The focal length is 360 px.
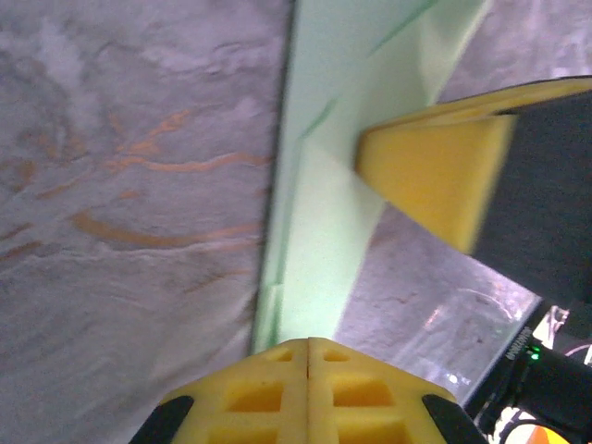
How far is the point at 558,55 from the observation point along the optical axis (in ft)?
0.665

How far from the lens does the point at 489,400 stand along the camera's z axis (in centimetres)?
29.2

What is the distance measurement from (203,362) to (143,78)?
7.0 centimetres

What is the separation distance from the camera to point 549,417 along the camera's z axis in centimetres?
29.9

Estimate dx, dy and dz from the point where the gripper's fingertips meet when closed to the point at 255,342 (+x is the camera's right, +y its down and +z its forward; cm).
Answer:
(-1.4, 0.0, 1.3)

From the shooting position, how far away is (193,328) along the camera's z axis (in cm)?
9.0

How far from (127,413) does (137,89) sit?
0.072 metres

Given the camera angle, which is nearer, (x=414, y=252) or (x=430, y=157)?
(x=430, y=157)

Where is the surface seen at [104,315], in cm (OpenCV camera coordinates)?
(-4.1, 1.9, 7.4)

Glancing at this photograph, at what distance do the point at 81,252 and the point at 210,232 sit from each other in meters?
0.027

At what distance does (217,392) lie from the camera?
2.58 inches

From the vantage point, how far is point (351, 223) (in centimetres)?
12.0

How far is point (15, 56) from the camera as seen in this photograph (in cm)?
5.4

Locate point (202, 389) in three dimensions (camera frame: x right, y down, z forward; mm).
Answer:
(-18, 30, 65)

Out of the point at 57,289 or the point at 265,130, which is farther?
the point at 265,130

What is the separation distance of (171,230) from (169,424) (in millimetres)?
38

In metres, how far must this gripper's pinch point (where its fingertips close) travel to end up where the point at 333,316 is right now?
0.037

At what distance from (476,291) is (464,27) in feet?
0.503

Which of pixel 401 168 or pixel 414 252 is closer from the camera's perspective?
pixel 401 168

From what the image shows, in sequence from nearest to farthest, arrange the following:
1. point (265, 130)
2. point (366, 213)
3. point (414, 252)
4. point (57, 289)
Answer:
point (57, 289), point (265, 130), point (366, 213), point (414, 252)

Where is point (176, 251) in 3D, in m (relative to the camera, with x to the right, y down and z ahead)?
(-0.028, 0.006, 0.081)

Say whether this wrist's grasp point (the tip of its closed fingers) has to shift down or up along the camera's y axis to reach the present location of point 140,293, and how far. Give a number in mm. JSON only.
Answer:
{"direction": "up", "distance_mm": 20}

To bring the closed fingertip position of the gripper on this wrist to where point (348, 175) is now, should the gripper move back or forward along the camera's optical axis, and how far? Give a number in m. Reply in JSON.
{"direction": "forward", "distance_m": 0.019}

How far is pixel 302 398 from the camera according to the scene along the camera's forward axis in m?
0.063

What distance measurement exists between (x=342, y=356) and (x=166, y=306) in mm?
41

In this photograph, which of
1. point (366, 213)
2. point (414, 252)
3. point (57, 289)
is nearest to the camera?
point (57, 289)

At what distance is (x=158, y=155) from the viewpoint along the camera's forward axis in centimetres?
7.3
